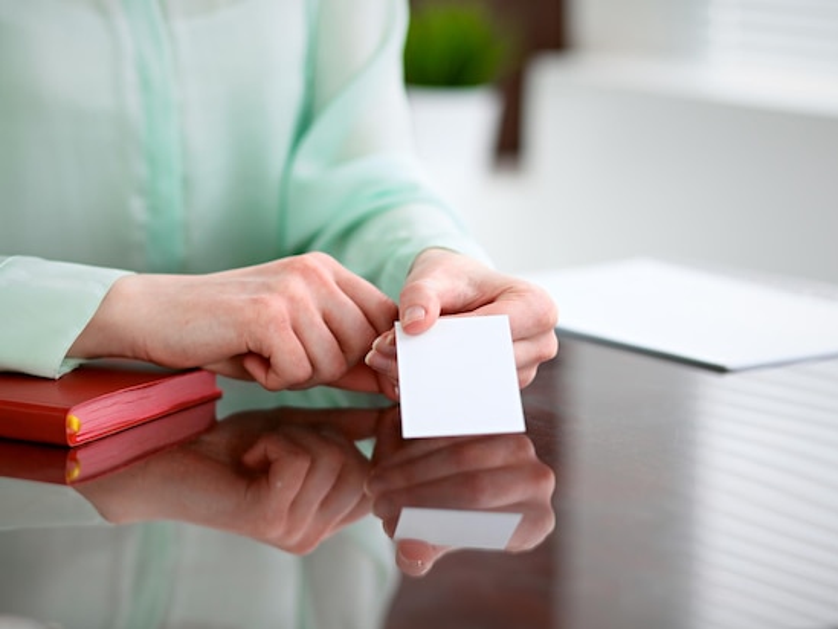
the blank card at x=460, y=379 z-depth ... 109.0 centimetres
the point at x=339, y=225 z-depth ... 137.0 centimetres
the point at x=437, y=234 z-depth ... 128.0 centimetres
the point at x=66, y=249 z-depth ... 139.8 centimetres
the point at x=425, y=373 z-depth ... 108.8 centimetres
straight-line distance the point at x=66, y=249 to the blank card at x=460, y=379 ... 40.3 centimetres
